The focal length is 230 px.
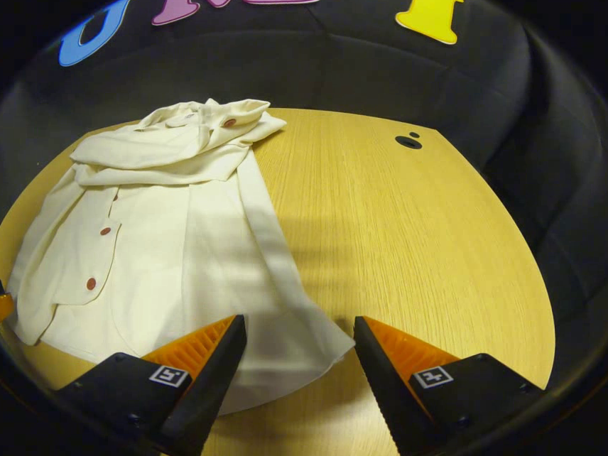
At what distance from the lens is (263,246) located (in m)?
0.191

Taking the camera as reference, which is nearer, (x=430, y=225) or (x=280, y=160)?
(x=430, y=225)

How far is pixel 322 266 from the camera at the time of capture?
18.9cm

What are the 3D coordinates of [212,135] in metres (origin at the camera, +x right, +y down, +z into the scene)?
(-0.106, -0.123, 0.229)

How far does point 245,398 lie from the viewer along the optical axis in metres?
0.108

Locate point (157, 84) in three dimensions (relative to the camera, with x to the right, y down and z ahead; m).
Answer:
(-0.368, -0.415, 0.368)

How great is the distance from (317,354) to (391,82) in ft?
1.863

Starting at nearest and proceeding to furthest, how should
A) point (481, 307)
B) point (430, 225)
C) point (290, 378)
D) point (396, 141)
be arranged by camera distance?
point (290, 378) → point (481, 307) → point (430, 225) → point (396, 141)

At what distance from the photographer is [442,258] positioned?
0.640ft

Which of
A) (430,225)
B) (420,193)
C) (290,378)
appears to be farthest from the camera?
(420,193)

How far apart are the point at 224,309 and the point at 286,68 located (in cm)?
51.1

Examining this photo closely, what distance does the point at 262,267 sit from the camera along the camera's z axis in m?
0.184

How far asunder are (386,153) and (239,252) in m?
0.292

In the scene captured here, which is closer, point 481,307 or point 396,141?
point 481,307

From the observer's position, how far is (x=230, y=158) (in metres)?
0.265

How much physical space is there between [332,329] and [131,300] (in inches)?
6.79

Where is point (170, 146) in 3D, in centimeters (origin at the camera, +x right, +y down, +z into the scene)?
(-18.2, -12.8, 25.5)

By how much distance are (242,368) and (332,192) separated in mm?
219

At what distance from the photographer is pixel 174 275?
0.564ft

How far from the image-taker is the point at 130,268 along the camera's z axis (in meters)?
0.170

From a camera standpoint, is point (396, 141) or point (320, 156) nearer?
point (320, 156)

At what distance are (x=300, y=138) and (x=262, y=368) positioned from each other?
36.5 centimetres

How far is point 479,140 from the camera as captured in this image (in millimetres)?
475
